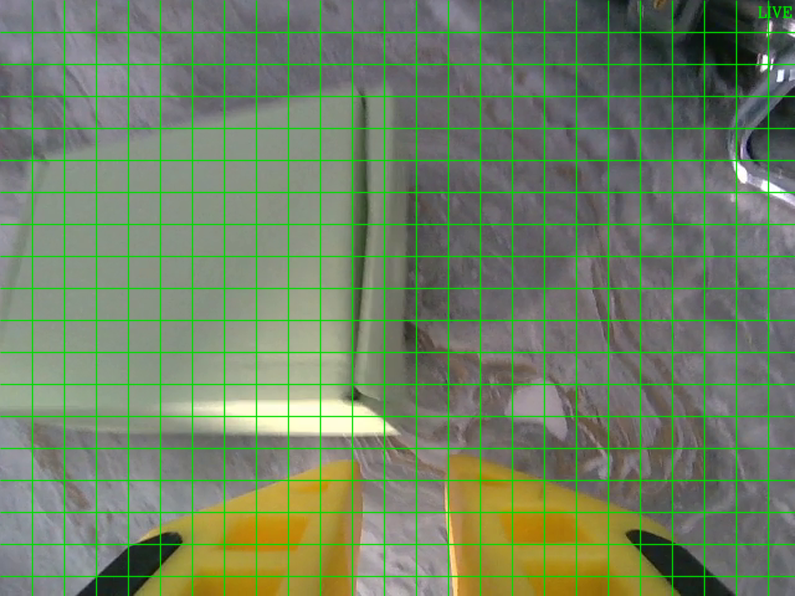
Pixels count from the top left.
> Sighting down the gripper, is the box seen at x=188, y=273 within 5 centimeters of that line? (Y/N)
N.
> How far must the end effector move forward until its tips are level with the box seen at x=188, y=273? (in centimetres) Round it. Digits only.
8
